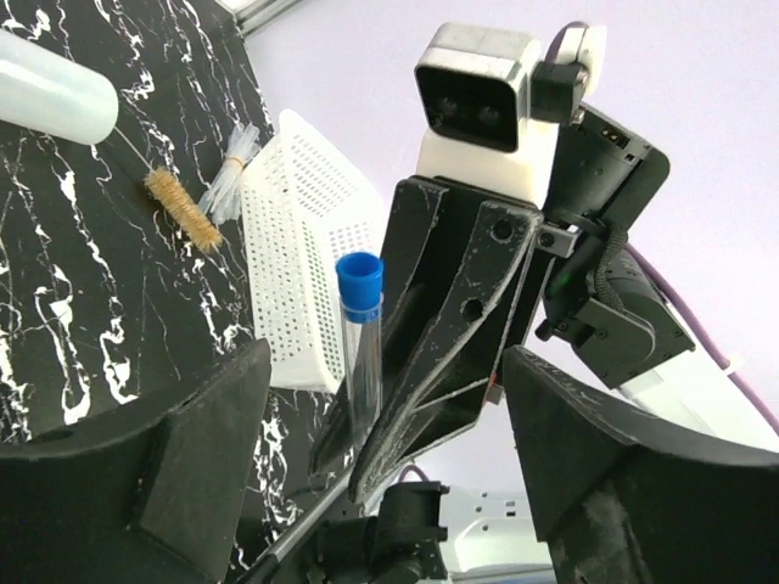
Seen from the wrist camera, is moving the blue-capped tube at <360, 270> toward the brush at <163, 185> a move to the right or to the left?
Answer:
Left
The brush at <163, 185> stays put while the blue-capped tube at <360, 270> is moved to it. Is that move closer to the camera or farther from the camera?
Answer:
Farther
